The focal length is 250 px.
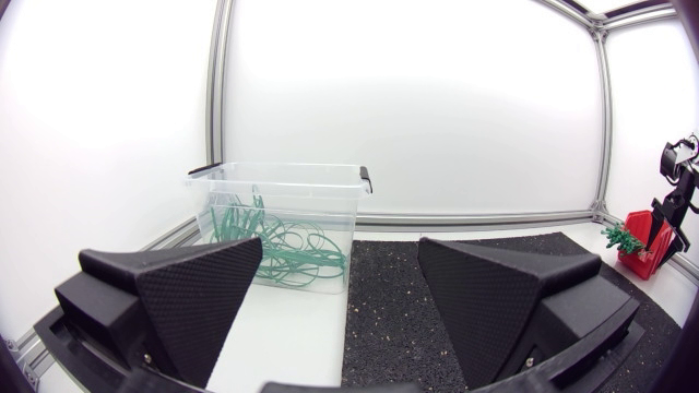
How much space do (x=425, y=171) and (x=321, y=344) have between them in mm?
487

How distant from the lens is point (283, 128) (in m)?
0.62

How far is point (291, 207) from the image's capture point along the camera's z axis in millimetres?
313

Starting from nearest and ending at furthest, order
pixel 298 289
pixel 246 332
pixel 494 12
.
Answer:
pixel 246 332 → pixel 298 289 → pixel 494 12

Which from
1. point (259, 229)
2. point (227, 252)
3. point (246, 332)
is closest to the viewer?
point (227, 252)

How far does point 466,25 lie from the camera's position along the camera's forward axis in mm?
521

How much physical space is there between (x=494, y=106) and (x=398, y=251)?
468 mm

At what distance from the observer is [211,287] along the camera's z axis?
73 mm

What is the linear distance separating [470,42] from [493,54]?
0.08 m

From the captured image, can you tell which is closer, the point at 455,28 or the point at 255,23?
the point at 455,28

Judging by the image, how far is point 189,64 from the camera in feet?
1.54

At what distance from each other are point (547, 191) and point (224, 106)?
101.6 cm

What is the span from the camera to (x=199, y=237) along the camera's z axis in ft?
1.59

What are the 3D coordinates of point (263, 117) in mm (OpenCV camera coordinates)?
(-198, -159, 615)

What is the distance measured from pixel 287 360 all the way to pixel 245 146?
21.40 inches

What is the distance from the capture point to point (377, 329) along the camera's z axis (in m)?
0.26

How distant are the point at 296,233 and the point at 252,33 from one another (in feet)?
1.85

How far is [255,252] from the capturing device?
0.11 metres

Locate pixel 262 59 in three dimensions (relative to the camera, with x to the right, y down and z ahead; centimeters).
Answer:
(-20.4, -31.6, 58.5)

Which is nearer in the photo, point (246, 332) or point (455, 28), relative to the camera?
point (246, 332)

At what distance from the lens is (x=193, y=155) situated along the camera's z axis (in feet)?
1.76

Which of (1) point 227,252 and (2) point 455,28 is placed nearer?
(1) point 227,252

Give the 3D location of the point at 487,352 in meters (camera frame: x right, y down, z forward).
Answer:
(0.049, 0.057, 0.055)
